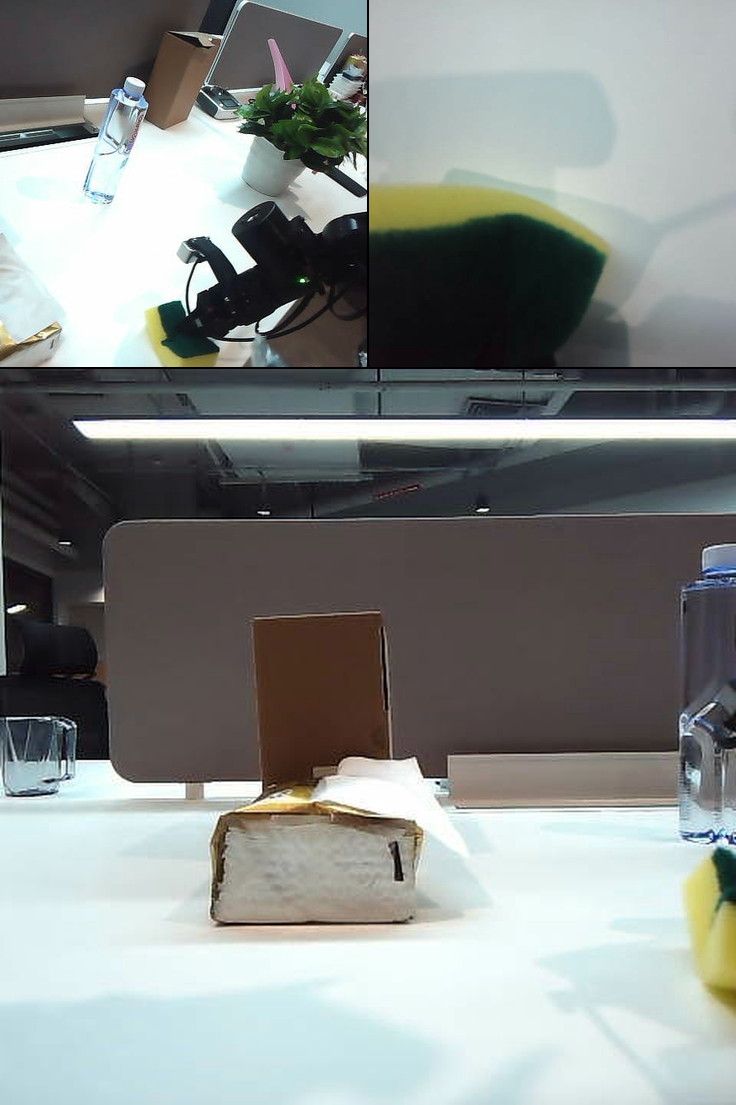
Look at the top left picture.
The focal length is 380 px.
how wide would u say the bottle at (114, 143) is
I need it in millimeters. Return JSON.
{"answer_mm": 60}
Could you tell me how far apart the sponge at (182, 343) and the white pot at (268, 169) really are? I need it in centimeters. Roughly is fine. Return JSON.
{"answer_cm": 55}
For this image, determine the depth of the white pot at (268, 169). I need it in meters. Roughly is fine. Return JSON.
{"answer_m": 0.92}
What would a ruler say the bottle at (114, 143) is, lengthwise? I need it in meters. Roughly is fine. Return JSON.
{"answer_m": 0.23}
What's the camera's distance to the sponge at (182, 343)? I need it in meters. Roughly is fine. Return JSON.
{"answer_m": 0.49}
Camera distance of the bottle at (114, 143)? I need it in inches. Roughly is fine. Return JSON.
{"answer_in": 25}
